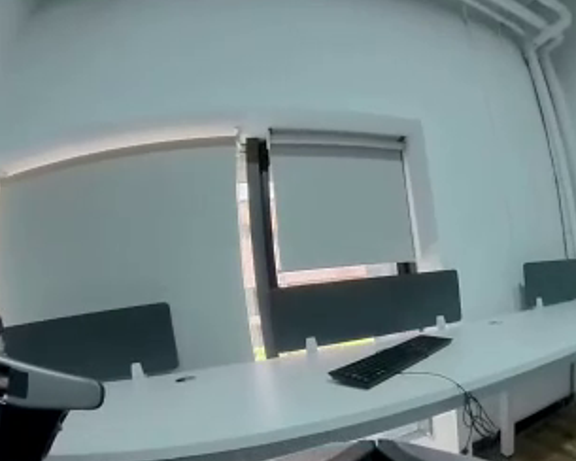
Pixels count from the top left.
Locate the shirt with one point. not found
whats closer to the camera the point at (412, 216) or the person can't see any person
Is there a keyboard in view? yes
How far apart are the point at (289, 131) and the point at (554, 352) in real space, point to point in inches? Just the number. 54.0
